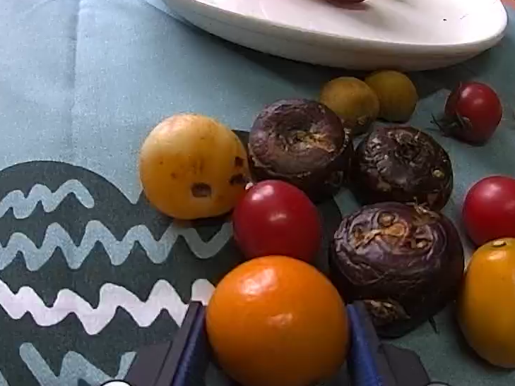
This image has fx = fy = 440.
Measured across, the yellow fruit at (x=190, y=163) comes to 4 centimeters.
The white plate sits 28 centimeters from the camera.
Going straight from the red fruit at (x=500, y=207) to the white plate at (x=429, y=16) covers 20 centimeters.
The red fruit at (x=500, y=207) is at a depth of 14 centimeters.
